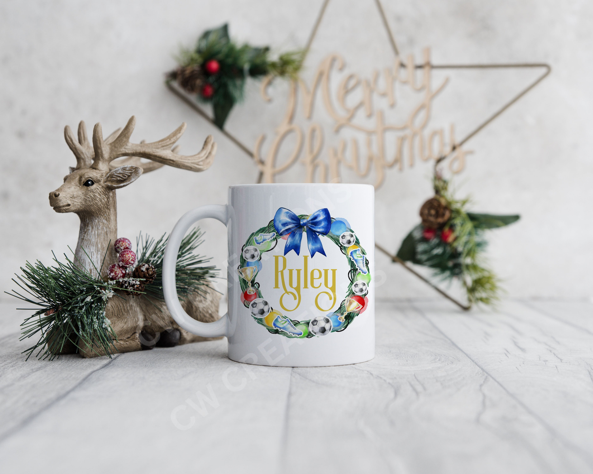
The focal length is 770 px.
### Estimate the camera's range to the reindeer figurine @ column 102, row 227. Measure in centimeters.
45.6 centimeters

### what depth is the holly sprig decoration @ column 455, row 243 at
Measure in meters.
0.605 meters

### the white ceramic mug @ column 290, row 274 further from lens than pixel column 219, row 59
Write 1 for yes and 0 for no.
0

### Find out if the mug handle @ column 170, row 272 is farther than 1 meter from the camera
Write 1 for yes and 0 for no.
0

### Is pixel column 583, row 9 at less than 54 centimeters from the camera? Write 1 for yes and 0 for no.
0

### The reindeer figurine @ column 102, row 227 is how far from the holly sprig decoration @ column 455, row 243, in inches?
11.1 inches

